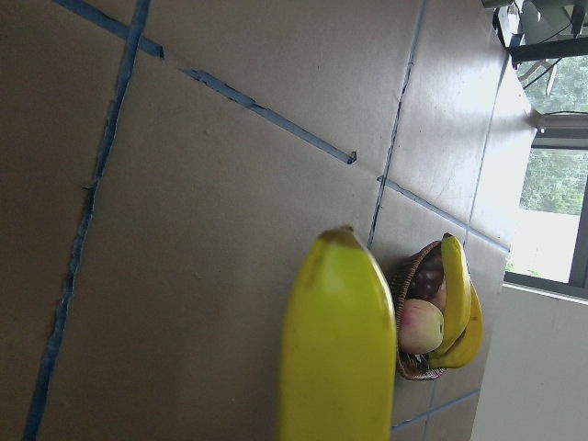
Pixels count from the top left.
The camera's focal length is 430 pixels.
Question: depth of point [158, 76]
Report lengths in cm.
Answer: Approximately 32.1 cm.

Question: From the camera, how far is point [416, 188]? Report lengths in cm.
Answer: Approximately 69.0 cm.

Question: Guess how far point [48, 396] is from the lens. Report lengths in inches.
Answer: Approximately 11.5 in.

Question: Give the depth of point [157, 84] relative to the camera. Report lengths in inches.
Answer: Approximately 12.7 in.

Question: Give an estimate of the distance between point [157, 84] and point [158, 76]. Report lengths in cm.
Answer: Approximately 0.6 cm.

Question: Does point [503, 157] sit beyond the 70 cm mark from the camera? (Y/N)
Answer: Y.

